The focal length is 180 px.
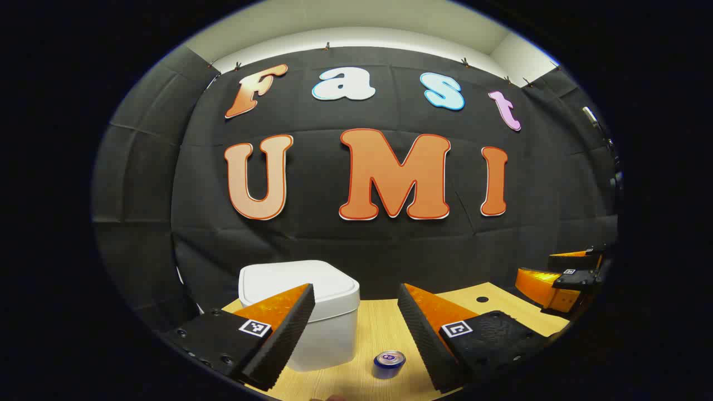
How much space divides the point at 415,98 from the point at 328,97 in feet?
1.078

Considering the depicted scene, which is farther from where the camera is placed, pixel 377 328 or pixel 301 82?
pixel 301 82

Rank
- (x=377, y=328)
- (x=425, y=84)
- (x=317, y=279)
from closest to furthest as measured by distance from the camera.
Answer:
(x=317, y=279) → (x=377, y=328) → (x=425, y=84)

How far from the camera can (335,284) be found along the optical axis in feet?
0.979

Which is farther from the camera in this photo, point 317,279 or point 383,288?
point 383,288

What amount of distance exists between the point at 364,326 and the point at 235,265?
568 millimetres

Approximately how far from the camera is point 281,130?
1.810 ft

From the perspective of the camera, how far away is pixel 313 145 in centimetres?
54.9

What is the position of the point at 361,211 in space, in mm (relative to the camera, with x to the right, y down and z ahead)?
(18, 26, 551)

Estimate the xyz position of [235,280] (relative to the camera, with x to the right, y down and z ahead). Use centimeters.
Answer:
(-53.2, 38.2, 58.4)

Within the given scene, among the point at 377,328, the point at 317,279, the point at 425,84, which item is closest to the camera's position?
the point at 317,279

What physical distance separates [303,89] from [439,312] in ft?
2.629

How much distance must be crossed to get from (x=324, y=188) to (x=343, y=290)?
0.371 metres

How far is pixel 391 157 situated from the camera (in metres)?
0.537

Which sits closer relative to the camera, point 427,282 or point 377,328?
point 377,328

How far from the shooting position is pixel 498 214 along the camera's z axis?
21.53 inches

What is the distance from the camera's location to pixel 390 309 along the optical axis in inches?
21.18

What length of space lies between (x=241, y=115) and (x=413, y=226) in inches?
33.39

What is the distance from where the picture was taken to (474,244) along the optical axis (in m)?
0.564

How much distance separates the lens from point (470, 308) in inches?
17.49

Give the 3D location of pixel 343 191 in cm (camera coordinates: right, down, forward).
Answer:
(-4.0, -4.5, 55.5)

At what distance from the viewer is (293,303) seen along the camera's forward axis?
101 millimetres

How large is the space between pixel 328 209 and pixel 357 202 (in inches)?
3.77
